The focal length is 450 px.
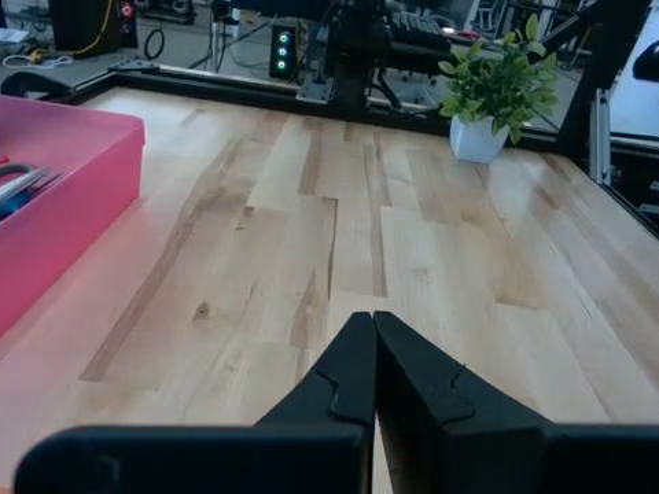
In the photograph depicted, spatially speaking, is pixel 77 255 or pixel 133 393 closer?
pixel 133 393

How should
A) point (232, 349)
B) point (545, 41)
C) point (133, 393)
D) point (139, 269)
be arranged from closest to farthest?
point (133, 393)
point (232, 349)
point (139, 269)
point (545, 41)

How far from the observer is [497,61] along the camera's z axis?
1.865ft

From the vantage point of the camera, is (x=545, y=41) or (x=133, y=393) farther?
(x=545, y=41)

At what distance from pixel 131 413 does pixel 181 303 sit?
8.8 centimetres

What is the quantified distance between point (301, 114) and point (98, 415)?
0.562 metres

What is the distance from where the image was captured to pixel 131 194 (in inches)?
15.51

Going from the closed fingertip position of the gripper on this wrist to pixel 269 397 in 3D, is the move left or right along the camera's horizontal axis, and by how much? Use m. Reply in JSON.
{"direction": "left", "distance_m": 0.044}

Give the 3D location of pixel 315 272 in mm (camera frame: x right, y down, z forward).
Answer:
(-11, 20, 349)

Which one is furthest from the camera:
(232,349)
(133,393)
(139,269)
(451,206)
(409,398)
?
(451,206)

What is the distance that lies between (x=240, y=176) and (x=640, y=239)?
0.445 m

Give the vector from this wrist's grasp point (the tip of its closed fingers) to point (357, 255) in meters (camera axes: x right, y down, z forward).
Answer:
(0.013, -0.013, 0.269)

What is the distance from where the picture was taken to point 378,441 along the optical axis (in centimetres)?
22.9

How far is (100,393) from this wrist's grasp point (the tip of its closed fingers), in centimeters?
18.8

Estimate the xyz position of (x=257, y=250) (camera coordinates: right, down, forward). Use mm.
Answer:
(-59, 3, 364)

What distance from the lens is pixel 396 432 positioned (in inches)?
3.12

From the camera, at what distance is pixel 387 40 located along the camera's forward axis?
0.623 meters

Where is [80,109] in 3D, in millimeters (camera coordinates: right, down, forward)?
(-220, -122, 392)

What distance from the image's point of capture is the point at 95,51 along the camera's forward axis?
424.3 centimetres

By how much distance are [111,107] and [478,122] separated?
492mm

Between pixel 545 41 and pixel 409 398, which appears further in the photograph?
pixel 545 41

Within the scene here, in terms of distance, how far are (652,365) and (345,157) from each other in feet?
1.280

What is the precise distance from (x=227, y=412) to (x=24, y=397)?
102 mm

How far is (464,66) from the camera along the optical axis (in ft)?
1.869

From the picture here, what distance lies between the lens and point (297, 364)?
0.267 meters

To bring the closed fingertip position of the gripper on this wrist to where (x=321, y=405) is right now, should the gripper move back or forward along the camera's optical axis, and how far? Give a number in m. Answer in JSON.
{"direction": "back", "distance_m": 0.047}

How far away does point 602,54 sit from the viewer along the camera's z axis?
64.2cm
